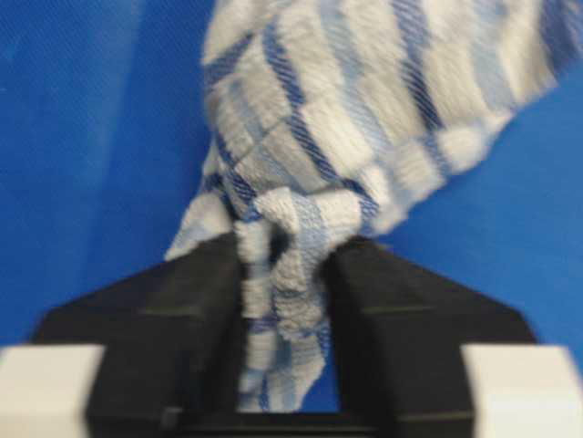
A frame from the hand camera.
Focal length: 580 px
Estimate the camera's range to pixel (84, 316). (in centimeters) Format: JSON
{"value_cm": 9.0}
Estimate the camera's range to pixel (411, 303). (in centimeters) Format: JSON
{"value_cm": 9.5}
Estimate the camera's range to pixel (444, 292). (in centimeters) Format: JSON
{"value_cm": 10.0}
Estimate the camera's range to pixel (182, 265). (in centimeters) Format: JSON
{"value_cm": 11.2}
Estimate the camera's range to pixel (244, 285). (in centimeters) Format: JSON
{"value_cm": 12.4}
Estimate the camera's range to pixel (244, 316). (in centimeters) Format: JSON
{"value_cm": 12.7}
